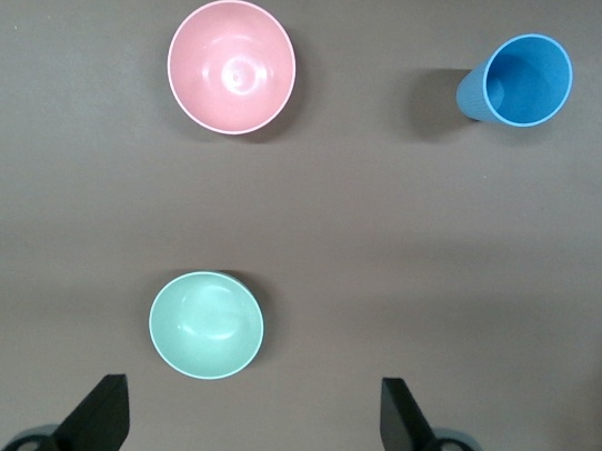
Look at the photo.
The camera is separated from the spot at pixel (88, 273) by 0.543m.
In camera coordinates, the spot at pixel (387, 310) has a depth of 0.557m.
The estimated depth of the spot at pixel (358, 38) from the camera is 0.499m.
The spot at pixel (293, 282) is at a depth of 0.549m.
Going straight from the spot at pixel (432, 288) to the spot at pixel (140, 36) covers 0.469m.
